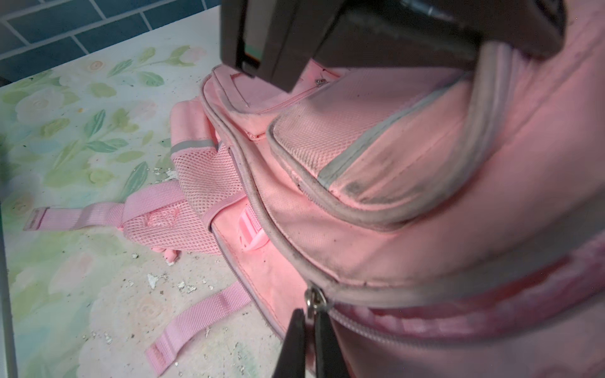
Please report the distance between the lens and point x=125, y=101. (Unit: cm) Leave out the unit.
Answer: 32.5
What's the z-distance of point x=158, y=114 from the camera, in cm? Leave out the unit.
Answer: 31.5
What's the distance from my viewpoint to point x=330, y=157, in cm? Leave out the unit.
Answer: 10.5
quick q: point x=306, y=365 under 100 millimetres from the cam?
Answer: yes
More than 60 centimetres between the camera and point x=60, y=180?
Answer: no
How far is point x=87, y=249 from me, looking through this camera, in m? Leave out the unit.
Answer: 0.233
